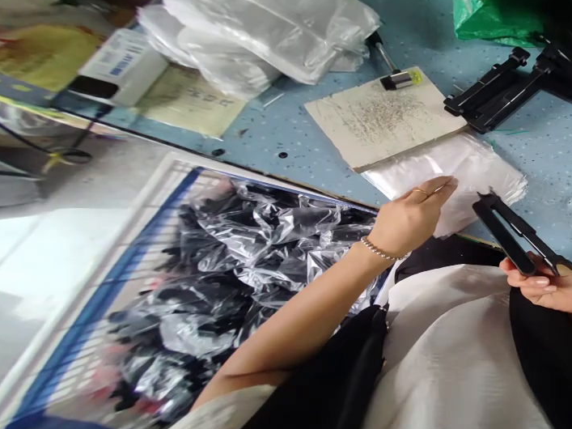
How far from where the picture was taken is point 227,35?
0.44 m

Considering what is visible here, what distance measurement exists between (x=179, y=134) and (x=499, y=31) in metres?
0.54

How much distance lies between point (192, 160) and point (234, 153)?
1.250ft

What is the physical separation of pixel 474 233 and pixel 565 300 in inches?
6.52

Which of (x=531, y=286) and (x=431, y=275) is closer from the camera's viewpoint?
(x=531, y=286)

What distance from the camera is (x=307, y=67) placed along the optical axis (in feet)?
1.34

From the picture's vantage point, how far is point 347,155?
40.2 cm

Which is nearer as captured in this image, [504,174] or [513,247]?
[513,247]

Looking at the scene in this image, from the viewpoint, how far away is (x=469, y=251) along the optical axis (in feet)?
1.28

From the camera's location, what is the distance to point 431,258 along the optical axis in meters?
0.44

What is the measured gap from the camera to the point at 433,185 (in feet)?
0.97

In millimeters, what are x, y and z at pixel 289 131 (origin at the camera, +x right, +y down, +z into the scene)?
(-5, -167, 479)

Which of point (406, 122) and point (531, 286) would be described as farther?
point (406, 122)

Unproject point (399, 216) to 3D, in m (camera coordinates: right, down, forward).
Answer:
(0.103, 0.006, 0.295)

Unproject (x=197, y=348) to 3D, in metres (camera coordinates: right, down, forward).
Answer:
(-0.160, 0.390, 0.849)

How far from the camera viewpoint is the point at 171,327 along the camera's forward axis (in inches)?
35.26

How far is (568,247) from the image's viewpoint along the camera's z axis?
0.802ft

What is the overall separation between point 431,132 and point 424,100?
0.239 feet

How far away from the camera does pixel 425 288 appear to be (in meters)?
0.40

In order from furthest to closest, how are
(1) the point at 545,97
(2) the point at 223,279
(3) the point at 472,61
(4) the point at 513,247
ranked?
(2) the point at 223,279 → (3) the point at 472,61 → (1) the point at 545,97 → (4) the point at 513,247

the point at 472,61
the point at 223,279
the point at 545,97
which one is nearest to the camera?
the point at 545,97

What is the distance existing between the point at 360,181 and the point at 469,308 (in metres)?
0.29

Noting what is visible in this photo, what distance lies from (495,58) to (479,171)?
0.27 metres
